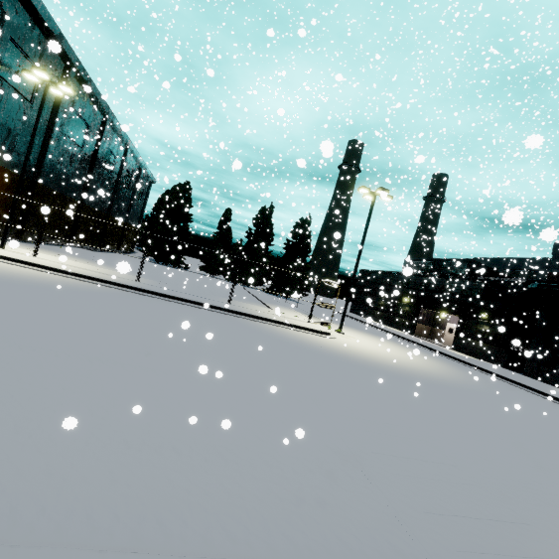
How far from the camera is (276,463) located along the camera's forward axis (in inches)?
184

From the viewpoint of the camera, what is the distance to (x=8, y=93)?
20.4 meters

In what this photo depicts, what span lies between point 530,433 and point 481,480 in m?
5.85

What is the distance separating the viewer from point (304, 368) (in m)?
10.4

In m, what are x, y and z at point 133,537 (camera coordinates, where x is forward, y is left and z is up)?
(2.90, 1.31, -2.31)

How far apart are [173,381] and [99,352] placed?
1890mm

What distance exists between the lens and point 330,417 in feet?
22.7

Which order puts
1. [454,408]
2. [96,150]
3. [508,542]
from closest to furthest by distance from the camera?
1. [508,542]
2. [454,408]
3. [96,150]

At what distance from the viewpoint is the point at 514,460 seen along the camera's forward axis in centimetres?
741

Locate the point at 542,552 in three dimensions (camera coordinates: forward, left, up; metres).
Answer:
(4.35, -3.45, -3.58)

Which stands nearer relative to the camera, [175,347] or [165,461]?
[165,461]

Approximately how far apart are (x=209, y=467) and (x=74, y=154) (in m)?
36.9

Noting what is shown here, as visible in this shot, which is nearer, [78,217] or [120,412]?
[120,412]

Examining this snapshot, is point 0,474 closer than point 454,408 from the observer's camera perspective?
Yes

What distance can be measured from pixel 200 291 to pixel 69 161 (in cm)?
2041

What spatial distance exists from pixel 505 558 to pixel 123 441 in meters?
4.98

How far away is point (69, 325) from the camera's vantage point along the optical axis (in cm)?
830

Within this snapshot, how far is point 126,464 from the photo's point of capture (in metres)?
3.80

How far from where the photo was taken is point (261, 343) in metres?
12.5

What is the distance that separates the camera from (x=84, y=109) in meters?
30.8

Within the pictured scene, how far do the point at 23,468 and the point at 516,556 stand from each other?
232 inches

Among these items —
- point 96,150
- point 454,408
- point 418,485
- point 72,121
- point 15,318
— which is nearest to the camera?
point 418,485

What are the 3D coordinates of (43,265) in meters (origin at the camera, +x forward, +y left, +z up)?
(15.43, 11.66, 0.70)
